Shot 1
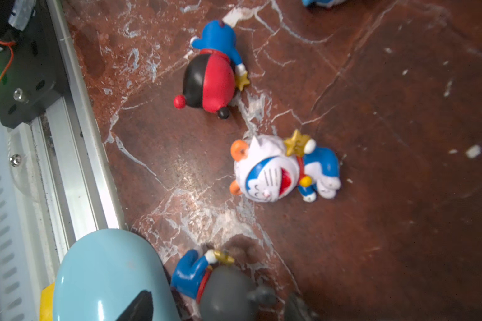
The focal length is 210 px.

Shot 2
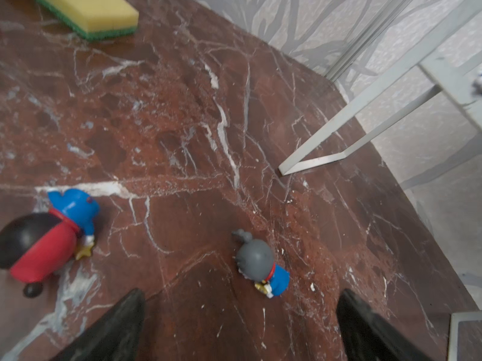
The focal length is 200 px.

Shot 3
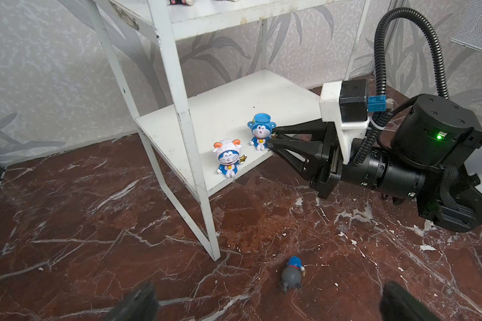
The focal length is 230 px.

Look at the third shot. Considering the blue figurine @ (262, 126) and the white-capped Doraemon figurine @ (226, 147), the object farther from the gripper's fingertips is the blue figurine.
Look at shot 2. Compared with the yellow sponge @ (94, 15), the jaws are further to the right in the image.
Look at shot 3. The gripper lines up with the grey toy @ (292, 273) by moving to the right.
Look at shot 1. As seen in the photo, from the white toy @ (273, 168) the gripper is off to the left.
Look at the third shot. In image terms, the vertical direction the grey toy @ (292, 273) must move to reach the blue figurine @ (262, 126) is up.
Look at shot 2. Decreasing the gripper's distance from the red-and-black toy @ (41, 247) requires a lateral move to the left.
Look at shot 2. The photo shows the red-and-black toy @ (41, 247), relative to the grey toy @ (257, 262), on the left.
